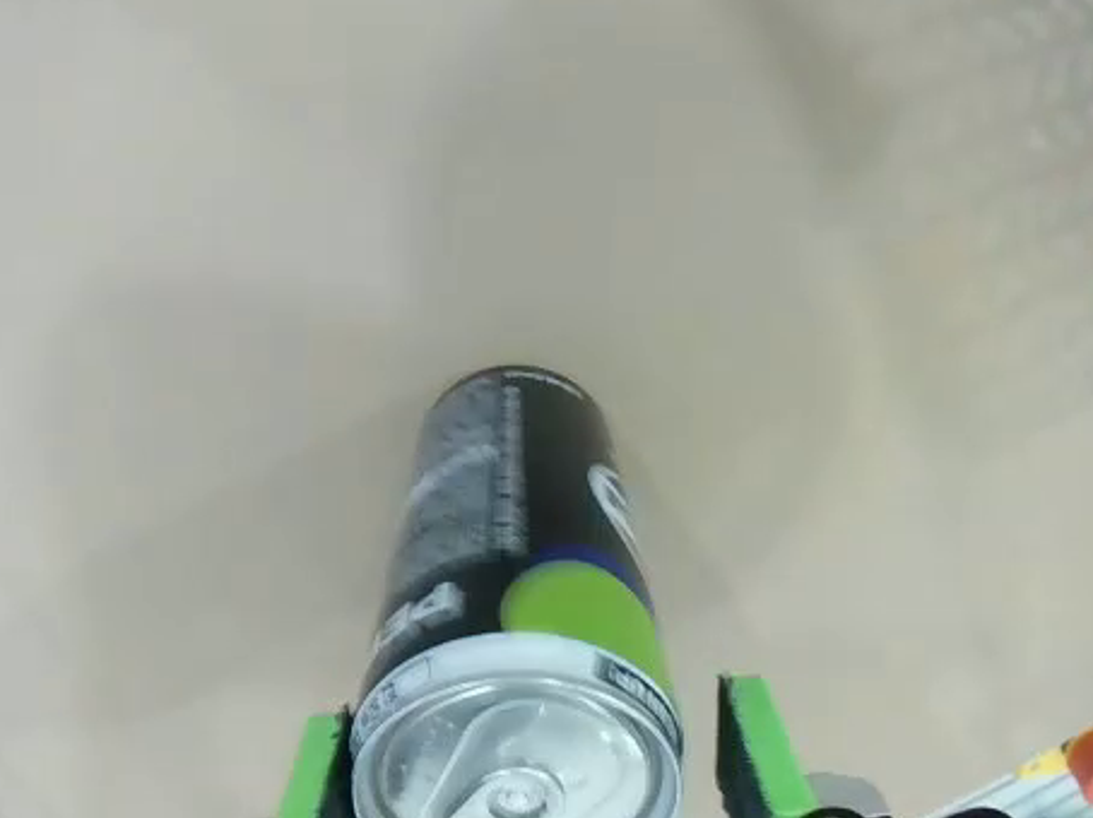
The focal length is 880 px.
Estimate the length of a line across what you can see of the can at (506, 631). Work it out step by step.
Real size ≈ 4.4 cm
Endpoints: (376, 631), (656, 631)
Size in pixels = 656 - 376 = 280 px
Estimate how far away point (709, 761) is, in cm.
31.2
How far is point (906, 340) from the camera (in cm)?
24.1
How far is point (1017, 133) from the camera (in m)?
0.212
